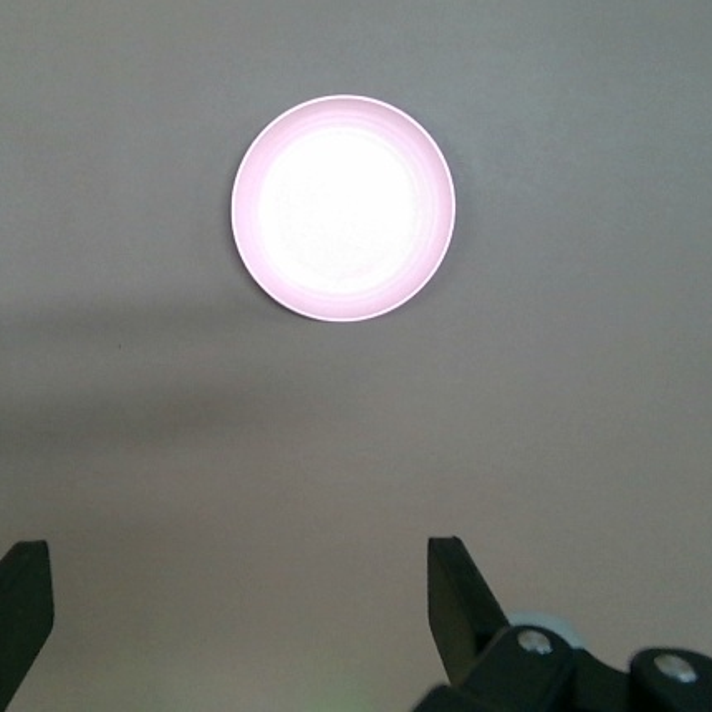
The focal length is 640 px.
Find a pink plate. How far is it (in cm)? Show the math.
Location: (341, 211)
Endpoints: (343, 96), (343, 320)
Apparent size = 320 - 96 = 224 px
Real size: about 19.5 cm
Distance = focal length * real size / apparent size = 640 * 19.5 / 224 = 55.7 cm
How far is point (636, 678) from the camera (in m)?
0.095
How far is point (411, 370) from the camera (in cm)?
60.7
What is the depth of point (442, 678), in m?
0.660
